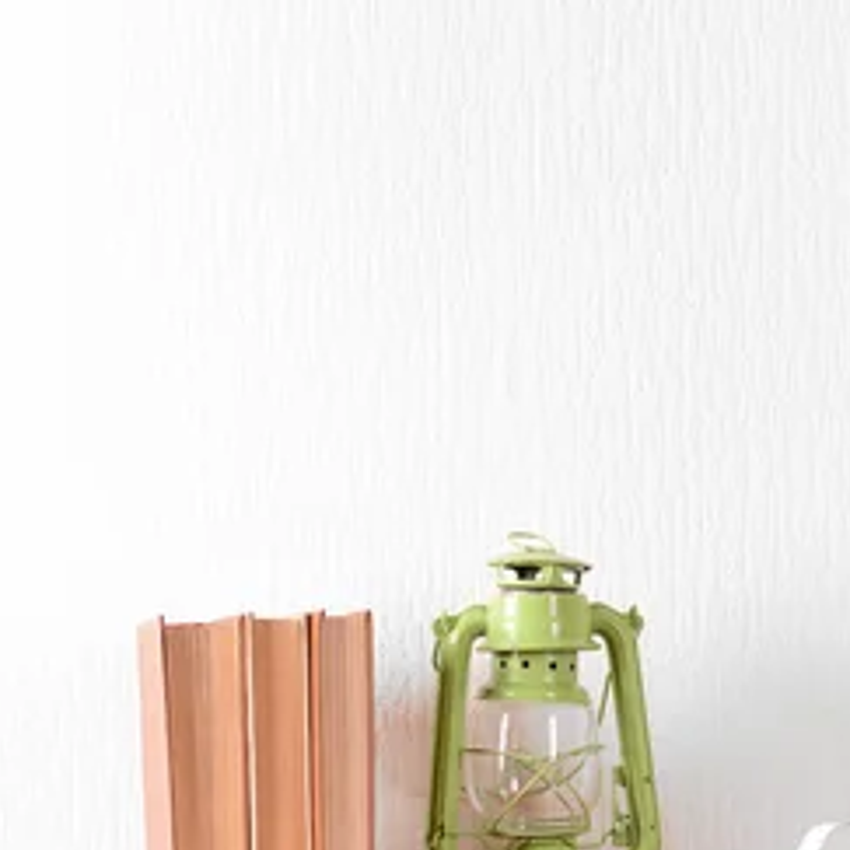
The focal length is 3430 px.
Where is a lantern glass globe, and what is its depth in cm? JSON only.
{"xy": [540, 771], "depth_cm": 204.1}
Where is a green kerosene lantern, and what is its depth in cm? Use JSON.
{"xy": [540, 760], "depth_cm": 204.4}
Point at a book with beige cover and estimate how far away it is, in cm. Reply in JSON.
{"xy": [197, 785], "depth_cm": 202.7}
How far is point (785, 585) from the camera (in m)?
2.170
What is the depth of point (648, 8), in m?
2.187
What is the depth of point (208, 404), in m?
2.219
